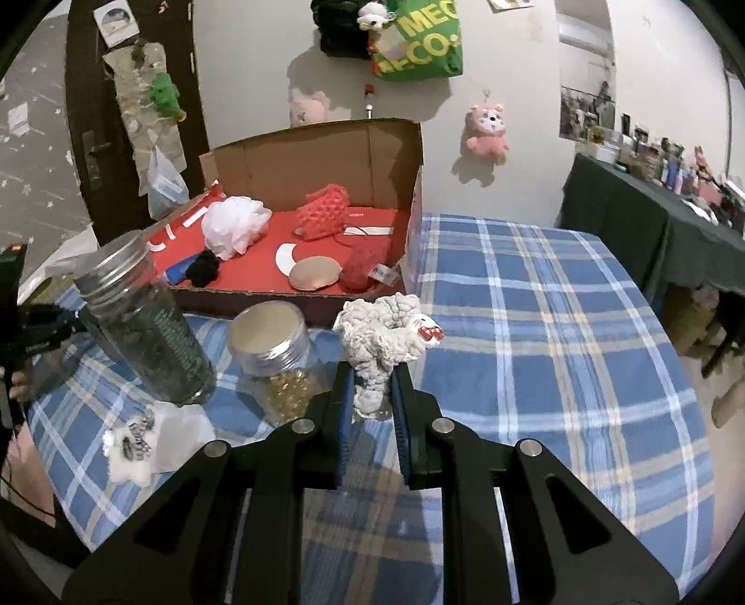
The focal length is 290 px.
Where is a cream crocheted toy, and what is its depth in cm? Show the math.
Pixel: (386, 332)
Endpoints: (348, 361), (443, 335)
Apparent size = √((443 - 348)² + (361 - 335)²) = 98 px
Real size ≈ 4.4 cm
Distance from the camera = focal length × real size / apparent size = 290 × 4.4 / 98 = 13.0 cm
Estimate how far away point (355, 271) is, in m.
0.25
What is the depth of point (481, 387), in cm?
17.7
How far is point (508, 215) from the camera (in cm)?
118.9
